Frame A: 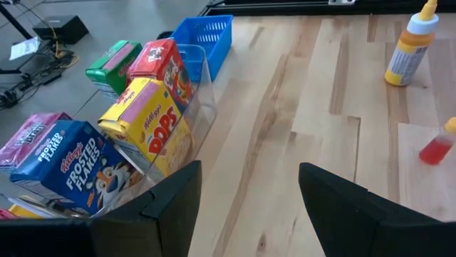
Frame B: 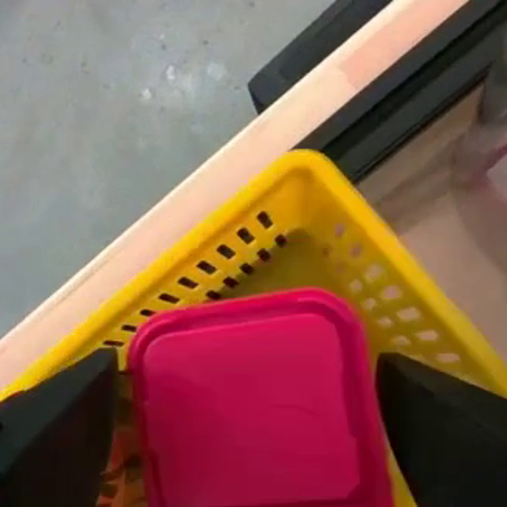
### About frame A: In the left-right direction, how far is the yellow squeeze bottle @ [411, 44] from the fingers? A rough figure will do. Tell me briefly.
Looks like 22 cm right.

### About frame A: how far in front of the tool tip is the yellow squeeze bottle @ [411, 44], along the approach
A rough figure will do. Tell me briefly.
21 cm.

